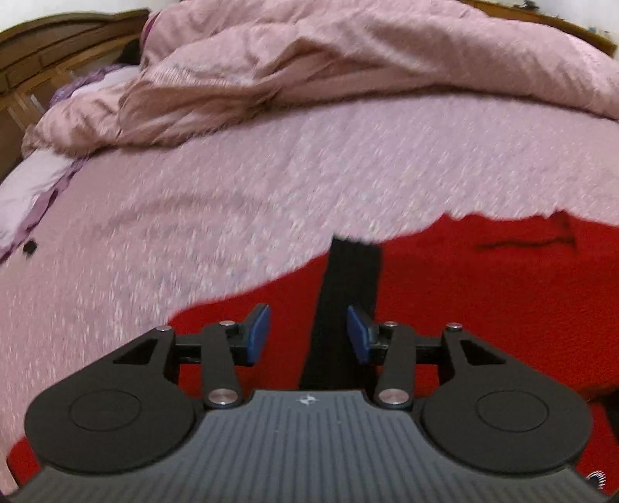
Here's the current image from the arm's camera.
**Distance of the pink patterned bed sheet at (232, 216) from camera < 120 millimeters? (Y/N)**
N

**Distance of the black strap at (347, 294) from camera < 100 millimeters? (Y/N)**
N

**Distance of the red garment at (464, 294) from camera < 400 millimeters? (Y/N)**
Y

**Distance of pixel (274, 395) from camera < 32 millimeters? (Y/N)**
N

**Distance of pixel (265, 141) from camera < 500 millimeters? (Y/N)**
Y

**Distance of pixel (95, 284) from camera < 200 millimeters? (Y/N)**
N

